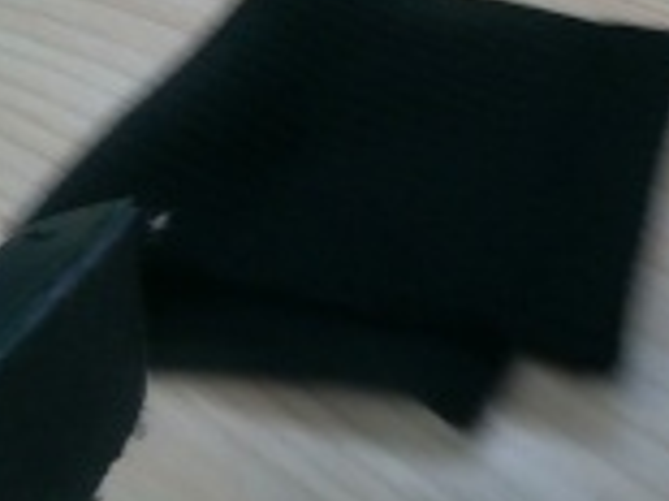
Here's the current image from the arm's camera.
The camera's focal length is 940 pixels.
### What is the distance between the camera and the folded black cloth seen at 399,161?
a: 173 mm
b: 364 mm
a

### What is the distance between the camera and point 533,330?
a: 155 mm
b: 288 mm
a

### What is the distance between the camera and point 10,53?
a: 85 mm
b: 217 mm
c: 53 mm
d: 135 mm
b

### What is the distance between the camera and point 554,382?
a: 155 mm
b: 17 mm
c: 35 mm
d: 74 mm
a

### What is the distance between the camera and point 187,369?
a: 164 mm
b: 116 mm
a

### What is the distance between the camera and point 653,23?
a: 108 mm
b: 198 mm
b

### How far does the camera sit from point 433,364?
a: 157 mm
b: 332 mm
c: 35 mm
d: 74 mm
a

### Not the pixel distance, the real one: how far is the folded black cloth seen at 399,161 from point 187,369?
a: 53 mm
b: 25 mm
a

